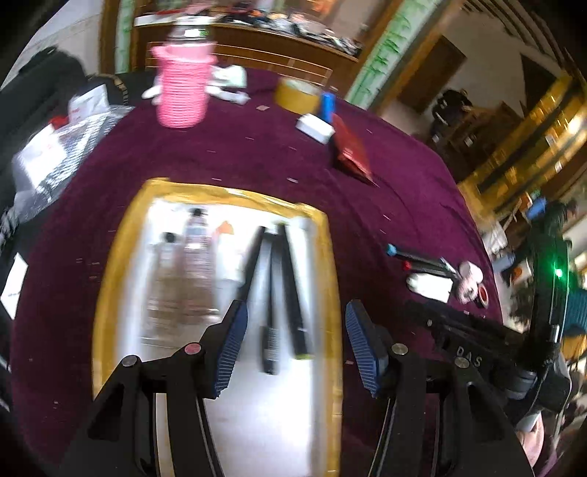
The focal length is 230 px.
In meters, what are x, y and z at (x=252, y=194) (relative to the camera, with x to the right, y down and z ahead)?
(-0.043, -0.054, 0.218)

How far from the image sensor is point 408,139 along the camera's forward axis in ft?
1.945

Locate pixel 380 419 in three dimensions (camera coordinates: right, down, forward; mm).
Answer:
(99, 197, 189)

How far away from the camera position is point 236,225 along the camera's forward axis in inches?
8.94

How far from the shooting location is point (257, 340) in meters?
0.191

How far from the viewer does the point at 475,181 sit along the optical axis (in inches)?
67.65

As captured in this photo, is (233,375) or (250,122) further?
(250,122)

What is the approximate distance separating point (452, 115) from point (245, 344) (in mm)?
3376

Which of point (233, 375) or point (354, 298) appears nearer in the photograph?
point (233, 375)

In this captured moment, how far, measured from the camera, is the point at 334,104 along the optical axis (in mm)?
519

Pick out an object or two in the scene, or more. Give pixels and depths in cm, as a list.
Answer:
- yellow-rimmed tray [117,264]: 14.0 cm

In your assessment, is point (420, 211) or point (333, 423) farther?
point (420, 211)

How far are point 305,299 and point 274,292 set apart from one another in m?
0.032

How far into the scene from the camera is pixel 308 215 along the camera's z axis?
0.237m

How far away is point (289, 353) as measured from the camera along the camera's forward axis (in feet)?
0.637

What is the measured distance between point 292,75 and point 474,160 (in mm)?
3029

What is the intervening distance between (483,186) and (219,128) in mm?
2422

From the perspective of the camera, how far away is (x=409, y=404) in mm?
49
